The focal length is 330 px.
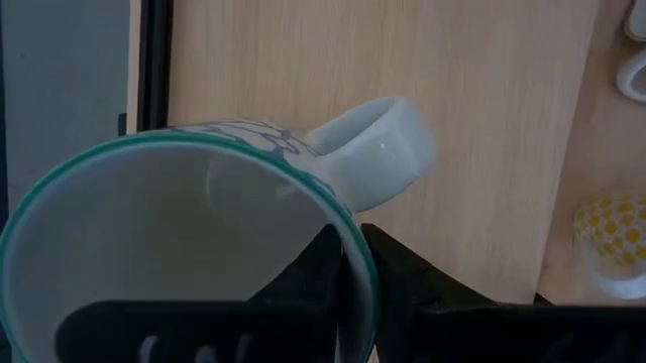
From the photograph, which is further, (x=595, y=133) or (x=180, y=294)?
(x=595, y=133)

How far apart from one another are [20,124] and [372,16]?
146.0 centimetres

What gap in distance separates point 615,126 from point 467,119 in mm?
248

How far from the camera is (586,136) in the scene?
311 millimetres

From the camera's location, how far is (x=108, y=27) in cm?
107.8

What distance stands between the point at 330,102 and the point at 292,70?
2.5 cm

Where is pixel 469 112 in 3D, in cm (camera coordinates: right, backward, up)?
(7.5, -16.8, 3.8)

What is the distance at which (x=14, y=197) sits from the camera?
116.7cm

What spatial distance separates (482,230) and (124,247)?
16.8 centimetres

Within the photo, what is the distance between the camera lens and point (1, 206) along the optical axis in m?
1.169

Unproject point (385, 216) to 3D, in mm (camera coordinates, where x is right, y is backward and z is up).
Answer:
(32, -177, -17)

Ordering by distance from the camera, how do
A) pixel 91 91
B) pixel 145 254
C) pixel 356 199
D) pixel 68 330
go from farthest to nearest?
1. pixel 91 91
2. pixel 145 254
3. pixel 356 199
4. pixel 68 330

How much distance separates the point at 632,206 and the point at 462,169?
0.205 metres

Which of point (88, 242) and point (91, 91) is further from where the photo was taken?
point (91, 91)

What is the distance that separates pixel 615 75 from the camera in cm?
30.2

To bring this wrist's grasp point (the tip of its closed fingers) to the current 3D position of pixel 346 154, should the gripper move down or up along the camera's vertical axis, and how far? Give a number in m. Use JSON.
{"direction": "up", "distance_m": 0.026}

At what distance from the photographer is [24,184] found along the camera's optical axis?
1.159 m

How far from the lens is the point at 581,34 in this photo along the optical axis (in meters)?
0.162

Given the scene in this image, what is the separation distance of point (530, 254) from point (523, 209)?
0.086 ft

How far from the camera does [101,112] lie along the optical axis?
1117mm

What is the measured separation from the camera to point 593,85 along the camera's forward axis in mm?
304

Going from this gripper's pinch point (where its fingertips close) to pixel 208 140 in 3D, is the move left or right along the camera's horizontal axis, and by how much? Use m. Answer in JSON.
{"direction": "left", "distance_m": 0.035}

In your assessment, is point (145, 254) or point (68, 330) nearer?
point (68, 330)

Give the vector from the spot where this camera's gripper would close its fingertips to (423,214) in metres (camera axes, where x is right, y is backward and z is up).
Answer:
(0.043, -0.067, 0.003)

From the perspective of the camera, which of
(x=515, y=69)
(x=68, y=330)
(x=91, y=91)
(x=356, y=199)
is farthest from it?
(x=91, y=91)

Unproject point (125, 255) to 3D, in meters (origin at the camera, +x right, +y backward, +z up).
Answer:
(-0.069, -0.112, -0.024)

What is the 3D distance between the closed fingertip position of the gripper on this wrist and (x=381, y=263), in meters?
0.030
